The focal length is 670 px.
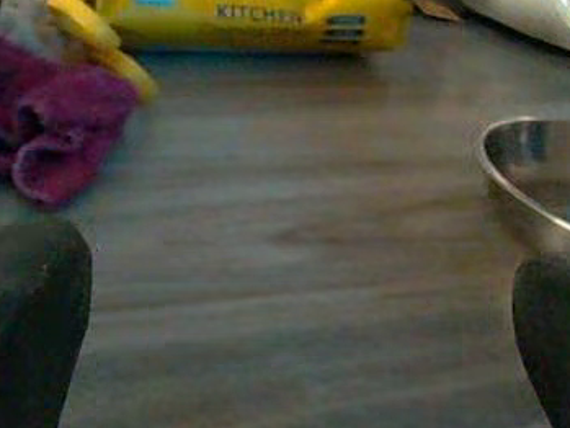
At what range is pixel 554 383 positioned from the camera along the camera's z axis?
0.091 metres

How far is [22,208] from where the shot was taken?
0.843 feet

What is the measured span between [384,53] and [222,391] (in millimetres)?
392

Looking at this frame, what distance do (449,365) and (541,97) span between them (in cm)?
33.1

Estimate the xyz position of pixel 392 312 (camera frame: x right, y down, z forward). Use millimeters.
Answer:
(39, 35, 237)

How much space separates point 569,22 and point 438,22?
122mm

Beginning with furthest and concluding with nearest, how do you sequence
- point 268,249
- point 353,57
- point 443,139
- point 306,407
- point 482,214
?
point 353,57
point 443,139
point 482,214
point 268,249
point 306,407

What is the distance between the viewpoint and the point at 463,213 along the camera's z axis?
30.9cm

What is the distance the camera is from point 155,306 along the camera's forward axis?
0.724ft

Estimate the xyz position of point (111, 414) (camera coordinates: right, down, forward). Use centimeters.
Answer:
(-4.7, 5.5, 17.8)

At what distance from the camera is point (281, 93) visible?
41.2 cm

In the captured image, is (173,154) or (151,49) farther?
(151,49)

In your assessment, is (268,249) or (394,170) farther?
(394,170)

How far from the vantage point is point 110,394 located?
184 mm

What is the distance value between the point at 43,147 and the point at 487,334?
0.183 m

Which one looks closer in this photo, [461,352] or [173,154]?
[461,352]

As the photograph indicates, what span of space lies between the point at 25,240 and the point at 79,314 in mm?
13

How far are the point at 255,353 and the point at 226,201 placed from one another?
0.313 feet

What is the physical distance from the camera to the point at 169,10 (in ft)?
1.347

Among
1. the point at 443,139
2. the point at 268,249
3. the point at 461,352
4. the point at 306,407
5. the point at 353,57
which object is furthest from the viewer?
the point at 353,57

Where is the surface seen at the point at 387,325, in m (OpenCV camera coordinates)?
(0.036, 0.039, 0.230)

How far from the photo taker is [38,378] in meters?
0.076

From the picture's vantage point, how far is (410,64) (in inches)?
20.11
